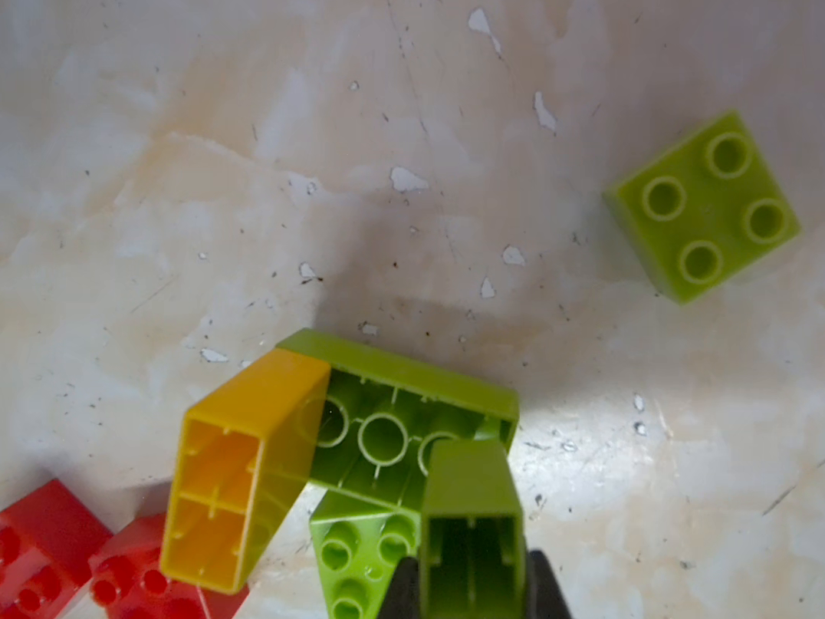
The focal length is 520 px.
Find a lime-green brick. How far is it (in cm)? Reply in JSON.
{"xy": [700, 209], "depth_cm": 11.9}
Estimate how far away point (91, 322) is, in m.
0.16
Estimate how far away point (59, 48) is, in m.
0.15
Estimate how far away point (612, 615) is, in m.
0.16
